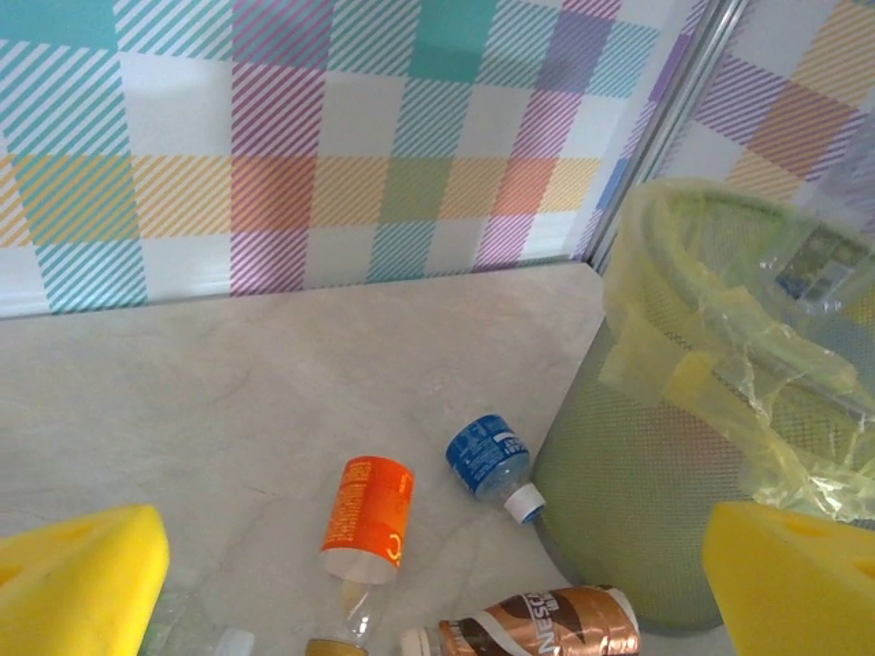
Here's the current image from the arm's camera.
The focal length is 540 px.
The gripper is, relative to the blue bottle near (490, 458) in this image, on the left.
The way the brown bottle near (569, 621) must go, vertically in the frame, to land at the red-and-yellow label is up.
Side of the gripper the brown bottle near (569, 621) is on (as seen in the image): right
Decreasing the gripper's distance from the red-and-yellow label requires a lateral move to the left.
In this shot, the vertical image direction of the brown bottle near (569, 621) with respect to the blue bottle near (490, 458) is down.
